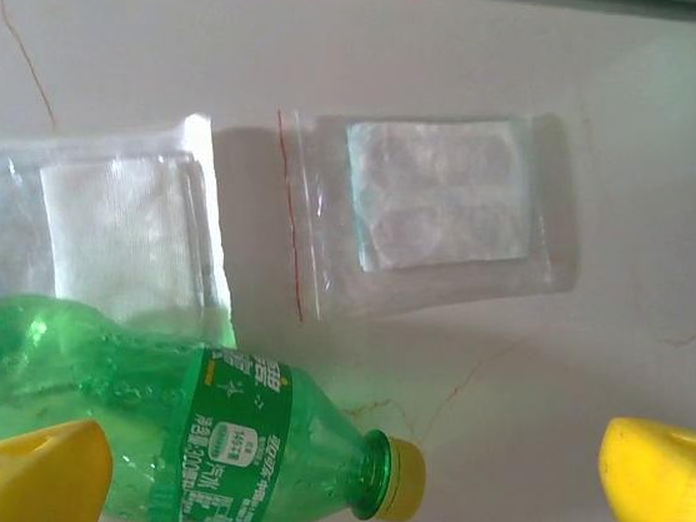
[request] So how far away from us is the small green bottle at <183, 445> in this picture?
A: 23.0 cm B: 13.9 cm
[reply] B: 13.9 cm
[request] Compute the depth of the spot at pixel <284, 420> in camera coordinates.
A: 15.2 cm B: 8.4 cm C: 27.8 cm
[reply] A: 15.2 cm
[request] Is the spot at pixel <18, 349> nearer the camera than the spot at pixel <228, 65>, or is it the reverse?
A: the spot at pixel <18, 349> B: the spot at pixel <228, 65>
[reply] A: the spot at pixel <18, 349>
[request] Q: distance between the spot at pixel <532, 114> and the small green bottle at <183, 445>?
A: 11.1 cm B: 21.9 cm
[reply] B: 21.9 cm
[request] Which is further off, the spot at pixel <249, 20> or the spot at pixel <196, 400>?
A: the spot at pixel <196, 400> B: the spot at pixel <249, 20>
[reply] B: the spot at pixel <249, 20>
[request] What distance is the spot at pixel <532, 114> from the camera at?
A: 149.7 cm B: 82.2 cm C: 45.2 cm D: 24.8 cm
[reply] D: 24.8 cm
